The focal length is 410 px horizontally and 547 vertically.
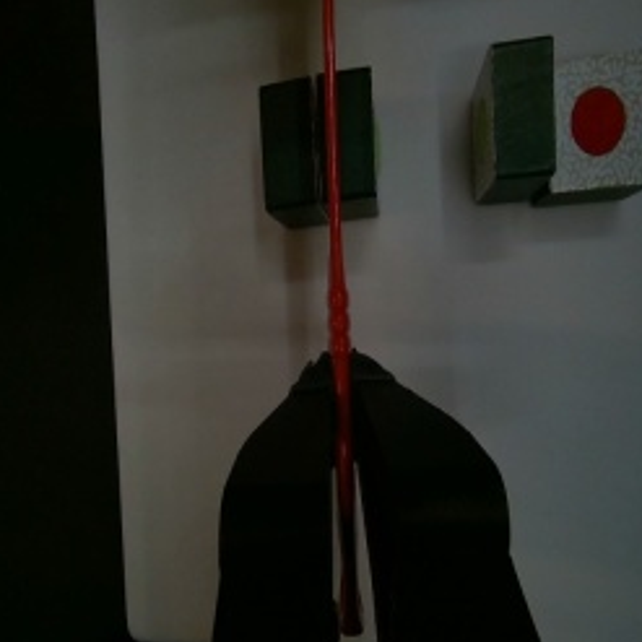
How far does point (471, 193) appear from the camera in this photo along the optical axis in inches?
6.97

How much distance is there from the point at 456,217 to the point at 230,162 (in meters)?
0.107

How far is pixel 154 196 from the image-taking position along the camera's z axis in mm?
202

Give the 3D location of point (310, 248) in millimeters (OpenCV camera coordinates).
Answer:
(-5, -25, 189)

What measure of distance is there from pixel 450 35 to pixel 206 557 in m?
0.216

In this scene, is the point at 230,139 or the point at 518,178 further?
the point at 230,139

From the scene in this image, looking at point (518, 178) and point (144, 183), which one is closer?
point (518, 178)

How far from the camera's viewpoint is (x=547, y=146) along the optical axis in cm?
13.6

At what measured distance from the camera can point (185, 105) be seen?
0.653 ft

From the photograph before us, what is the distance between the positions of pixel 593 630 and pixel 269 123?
0.208 meters

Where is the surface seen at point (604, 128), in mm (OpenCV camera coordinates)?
(99, -50, 141)

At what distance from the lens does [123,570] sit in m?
0.208

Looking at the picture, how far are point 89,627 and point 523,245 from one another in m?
0.258

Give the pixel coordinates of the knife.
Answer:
(333, 175)

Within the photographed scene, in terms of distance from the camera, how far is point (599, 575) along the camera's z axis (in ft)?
0.559

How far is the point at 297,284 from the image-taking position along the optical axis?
0.190 metres

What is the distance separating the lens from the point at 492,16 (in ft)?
0.573
